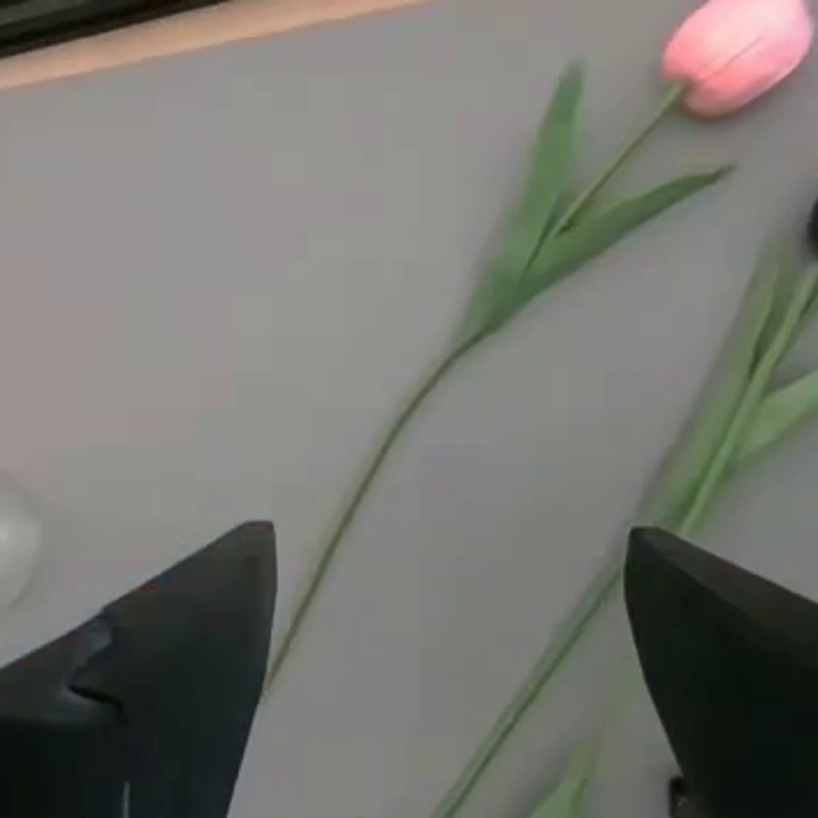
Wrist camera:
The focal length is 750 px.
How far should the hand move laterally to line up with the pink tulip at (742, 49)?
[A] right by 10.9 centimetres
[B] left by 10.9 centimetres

A

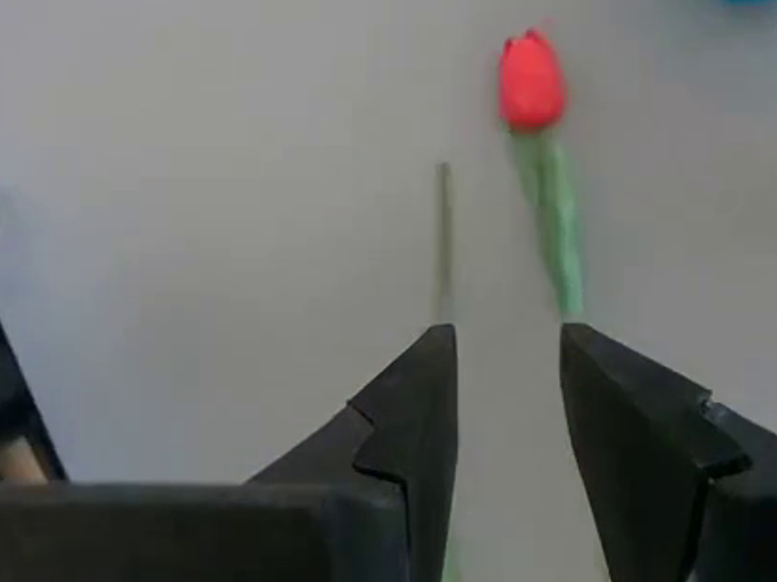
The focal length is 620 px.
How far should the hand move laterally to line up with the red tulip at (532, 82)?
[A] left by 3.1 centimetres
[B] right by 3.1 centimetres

B

